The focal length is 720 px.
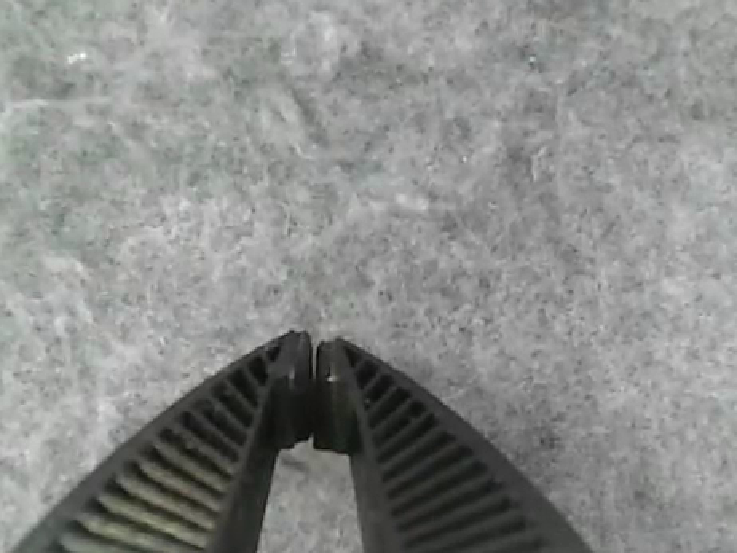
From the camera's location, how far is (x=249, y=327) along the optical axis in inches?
5.34

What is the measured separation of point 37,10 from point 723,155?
0.138 metres

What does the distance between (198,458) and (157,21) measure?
8.5cm

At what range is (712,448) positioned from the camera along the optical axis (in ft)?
0.464

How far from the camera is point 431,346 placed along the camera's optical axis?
0.454ft

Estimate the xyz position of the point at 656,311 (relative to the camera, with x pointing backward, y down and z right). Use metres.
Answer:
(-0.142, 0.007, 0.057)

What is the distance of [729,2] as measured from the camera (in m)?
0.148

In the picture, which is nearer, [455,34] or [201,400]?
[201,400]

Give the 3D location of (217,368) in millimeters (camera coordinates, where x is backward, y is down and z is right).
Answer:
(-135, 17, -28)

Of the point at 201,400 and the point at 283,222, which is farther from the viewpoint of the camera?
the point at 283,222

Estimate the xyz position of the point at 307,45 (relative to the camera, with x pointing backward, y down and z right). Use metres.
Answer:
(-0.139, -0.045, -0.012)

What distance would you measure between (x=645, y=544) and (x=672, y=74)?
0.305 feet

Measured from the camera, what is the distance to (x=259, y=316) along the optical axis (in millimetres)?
136

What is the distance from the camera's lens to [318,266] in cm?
13.8

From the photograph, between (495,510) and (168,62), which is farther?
(168,62)

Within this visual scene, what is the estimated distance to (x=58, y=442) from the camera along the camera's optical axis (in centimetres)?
13.2

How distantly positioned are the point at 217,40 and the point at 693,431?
0.119m

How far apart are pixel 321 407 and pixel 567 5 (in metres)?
0.094

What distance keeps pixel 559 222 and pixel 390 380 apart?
0.050 metres

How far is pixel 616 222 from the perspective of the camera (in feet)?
0.469

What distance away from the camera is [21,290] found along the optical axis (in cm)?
13.3
